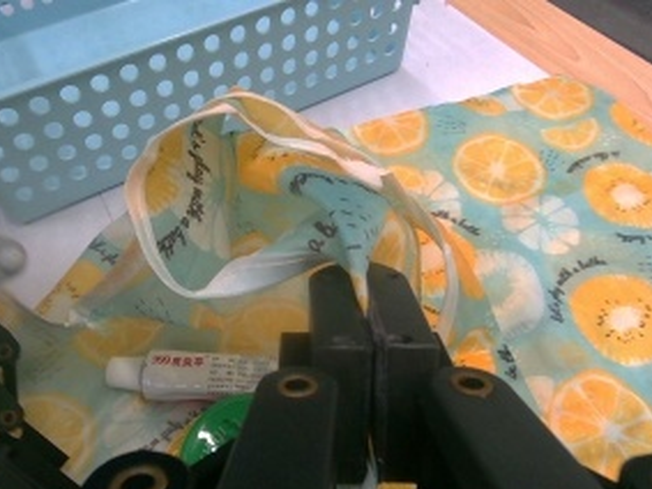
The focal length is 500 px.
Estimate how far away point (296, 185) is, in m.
0.13
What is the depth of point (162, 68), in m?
0.25
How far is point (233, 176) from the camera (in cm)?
14.3
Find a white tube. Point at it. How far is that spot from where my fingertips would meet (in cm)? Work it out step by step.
Where the fingertips would meet: pixel (347, 305), depth ≈ 11.2 cm
White tube: pixel (190, 374), depth ≈ 21.1 cm
Forward = object depth − fingertip depth = 21.1 − 11.2 = 9.9 cm
Right of the fingertips ≈ -5.8 cm
Down from the fingertips ≈ 3.5 cm
Distance = √(forward² + right² + down²) = √(9.9² + (-5.8)² + 3.5²) = 12.0 cm
